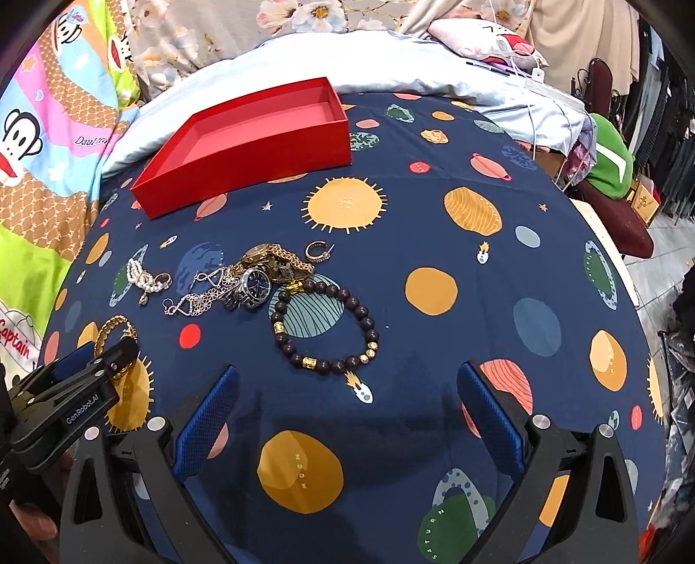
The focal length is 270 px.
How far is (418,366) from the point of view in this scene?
0.468 ft

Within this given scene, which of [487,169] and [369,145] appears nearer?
[487,169]

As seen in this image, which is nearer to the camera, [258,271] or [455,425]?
[455,425]

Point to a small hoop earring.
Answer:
(317, 252)

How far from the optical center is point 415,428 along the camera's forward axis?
0.408 feet

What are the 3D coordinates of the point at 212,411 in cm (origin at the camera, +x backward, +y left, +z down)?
(-8.4, 5.1, 4.5)

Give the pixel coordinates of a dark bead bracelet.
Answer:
(368, 322)

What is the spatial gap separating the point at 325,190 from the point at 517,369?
20.6 centimetres

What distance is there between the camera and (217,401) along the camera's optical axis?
0.089m

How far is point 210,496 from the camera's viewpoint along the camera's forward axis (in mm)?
107

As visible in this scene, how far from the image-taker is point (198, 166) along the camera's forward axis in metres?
0.209

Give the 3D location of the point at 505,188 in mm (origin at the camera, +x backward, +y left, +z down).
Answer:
(-221, -155, -104)

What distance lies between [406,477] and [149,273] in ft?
0.848

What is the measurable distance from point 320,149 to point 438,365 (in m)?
0.208

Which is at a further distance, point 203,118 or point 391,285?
point 203,118

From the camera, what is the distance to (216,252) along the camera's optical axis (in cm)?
20.4

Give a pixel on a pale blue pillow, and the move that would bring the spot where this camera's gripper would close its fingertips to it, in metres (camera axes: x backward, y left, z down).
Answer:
(391, 65), offset (-0.295, -0.090, -0.528)

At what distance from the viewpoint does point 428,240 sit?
0.189 metres

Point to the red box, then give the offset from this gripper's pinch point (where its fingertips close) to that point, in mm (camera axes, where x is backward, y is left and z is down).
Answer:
[260, 143], offset (-78, 81, -171)

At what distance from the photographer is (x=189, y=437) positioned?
0.064 metres

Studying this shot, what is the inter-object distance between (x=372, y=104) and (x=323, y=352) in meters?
0.385
